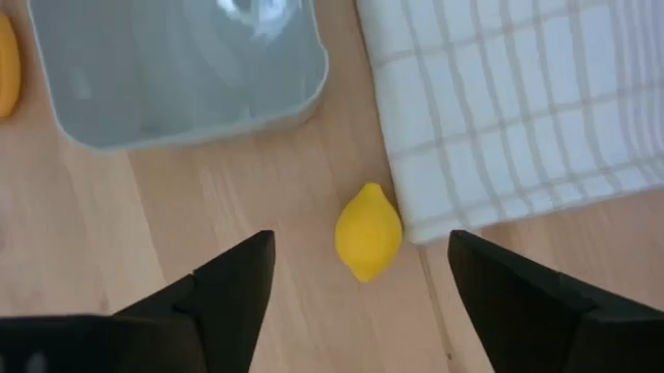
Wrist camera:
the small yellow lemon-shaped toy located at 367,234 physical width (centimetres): 4.5
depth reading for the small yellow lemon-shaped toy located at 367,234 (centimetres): 21.1
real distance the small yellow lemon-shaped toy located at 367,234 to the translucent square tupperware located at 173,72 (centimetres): 17.7
